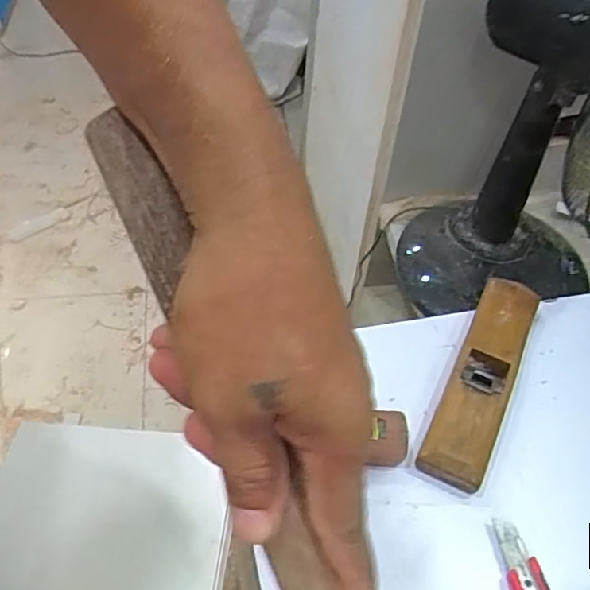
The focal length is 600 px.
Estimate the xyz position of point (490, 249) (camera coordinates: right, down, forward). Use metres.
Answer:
(0.290, -0.068, 0.894)

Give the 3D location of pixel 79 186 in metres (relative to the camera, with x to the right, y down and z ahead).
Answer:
(-0.747, -0.375, 2.080)

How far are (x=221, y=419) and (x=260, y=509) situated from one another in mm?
45

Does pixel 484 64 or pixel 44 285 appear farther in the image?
pixel 44 285

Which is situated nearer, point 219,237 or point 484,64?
point 219,237

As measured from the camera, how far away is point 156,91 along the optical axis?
0.215 meters

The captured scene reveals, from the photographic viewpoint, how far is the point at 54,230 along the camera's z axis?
6.208 ft

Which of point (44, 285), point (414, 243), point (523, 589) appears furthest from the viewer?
point (44, 285)

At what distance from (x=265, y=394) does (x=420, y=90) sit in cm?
82.6

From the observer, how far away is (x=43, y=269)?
179.8cm

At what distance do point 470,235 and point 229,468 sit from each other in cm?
75.9

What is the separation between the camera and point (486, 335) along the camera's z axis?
584 mm

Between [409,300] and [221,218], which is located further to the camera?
[409,300]

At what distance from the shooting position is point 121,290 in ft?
5.645

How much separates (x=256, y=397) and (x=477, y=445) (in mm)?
367

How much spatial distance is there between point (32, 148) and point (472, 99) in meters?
1.806

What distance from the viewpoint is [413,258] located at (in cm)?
96.3

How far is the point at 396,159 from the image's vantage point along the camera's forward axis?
1.042m

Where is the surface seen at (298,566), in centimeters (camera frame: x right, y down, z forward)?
(0.1, 10.8, 23.9)

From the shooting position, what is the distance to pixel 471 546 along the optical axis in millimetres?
487

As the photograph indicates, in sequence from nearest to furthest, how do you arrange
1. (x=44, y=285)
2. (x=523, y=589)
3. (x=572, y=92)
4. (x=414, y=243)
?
(x=523, y=589) → (x=572, y=92) → (x=414, y=243) → (x=44, y=285)

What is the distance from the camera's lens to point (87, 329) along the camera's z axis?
1653 mm

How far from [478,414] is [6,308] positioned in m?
1.490
